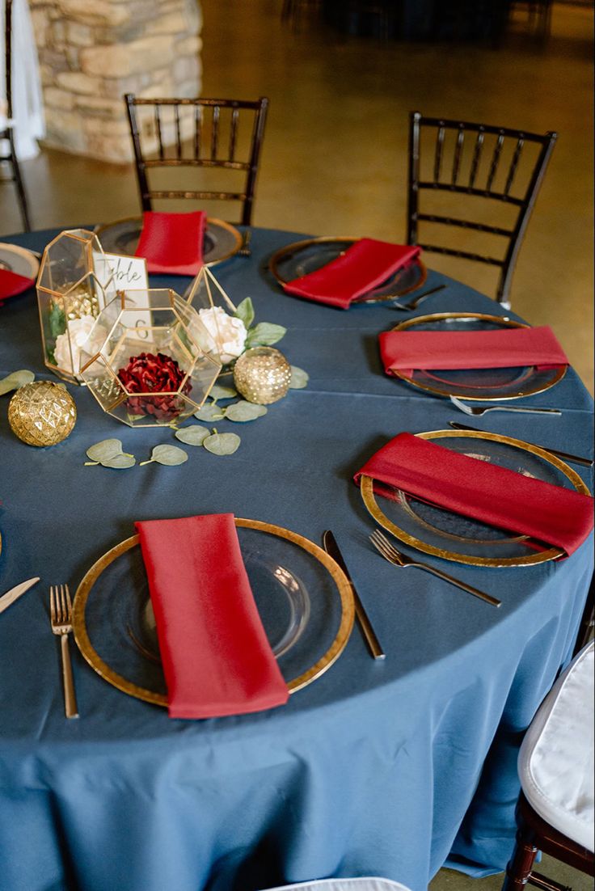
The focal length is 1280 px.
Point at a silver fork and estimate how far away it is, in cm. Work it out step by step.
Pixel: (64, 631)
Edges: (59, 586), (71, 716)
Size in pixels = sqrt((71 - 59)**2 + (716 - 586)**2) = 131 px
Physical size ~ 15.1 cm
Distance from the camera = focal length * physical size / size in pixels = 1280 * 15.1 / 131 = 147.5 cm
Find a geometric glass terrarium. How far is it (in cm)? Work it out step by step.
Pixel: (69, 298)
Edges: (61, 377), (76, 229)
Size in pixels = sqrt((76 - 61)**2 + (377 - 229)**2) = 149 px
Physical size ~ 21.9 cm
Distance from the camera = focal length * physical size / size in pixels = 1280 * 21.9 / 149 = 188.1 cm
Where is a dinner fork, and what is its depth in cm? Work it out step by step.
Pixel: (408, 561)
Edges: (369, 539), (500, 605)
Size in pixels = sqrt((500 - 369)**2 + (605 - 539)**2) = 147 px
Physical size ~ 18.2 cm
Distance from the camera = focal length * physical size / size in pixels = 1280 * 18.2 / 147 = 158.5 cm
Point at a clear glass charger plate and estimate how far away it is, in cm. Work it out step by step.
Pixel: (278, 595)
Edges: (72, 627), (350, 595)
Size in pixels = sqrt((350 - 72)**2 + (627 - 595)**2) = 280 px
Physical size ~ 32.9 cm
Distance from the camera = focal length * physical size / size in pixels = 1280 * 32.9 / 280 = 150.4 cm
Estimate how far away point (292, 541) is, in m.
1.600
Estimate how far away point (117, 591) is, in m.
1.528
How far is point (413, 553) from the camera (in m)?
1.606
